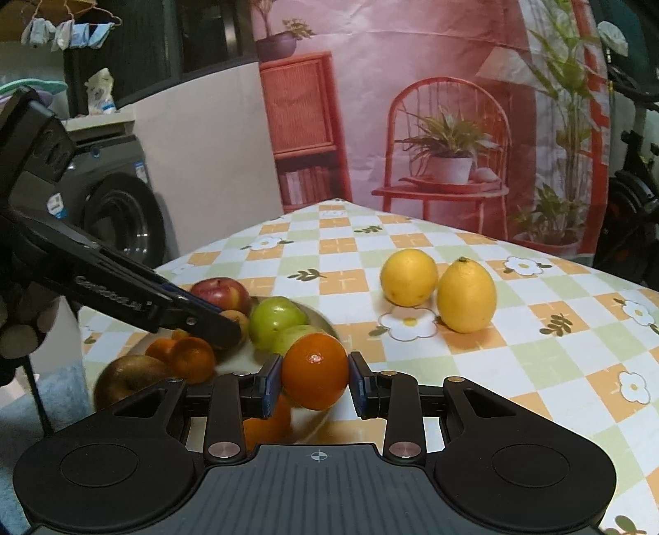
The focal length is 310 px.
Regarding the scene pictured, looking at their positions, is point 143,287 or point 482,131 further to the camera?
point 482,131

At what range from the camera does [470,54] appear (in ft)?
1.987

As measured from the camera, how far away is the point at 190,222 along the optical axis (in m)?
1.251

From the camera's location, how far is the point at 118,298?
11.5cm

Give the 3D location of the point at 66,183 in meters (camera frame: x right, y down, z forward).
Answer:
(-0.781, -0.329, 0.682)

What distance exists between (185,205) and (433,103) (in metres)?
1.040

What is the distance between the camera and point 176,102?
996 millimetres

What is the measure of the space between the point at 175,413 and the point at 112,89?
1.692 meters

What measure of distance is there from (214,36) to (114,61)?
56.4cm

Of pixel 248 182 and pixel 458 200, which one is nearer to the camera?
pixel 458 200

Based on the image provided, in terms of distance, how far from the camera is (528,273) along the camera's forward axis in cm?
31.8

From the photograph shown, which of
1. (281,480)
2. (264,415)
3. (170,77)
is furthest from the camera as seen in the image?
(170,77)

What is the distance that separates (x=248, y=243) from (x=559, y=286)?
1.522 feet

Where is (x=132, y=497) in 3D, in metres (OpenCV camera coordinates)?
(-0.033, 0.037, 0.038)

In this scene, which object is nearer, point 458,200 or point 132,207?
point 458,200

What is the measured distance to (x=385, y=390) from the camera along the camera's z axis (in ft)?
0.327

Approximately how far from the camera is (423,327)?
0.264 meters

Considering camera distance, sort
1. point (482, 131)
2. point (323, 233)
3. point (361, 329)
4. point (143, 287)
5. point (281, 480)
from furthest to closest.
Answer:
point (482, 131) → point (323, 233) → point (361, 329) → point (143, 287) → point (281, 480)

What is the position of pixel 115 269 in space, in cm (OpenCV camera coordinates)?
(-8.9, -0.9, 11.6)

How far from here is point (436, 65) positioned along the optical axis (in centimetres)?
64.4

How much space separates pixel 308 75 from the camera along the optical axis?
694 millimetres

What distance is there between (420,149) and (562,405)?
79.6cm

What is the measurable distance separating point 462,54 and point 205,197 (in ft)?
3.596
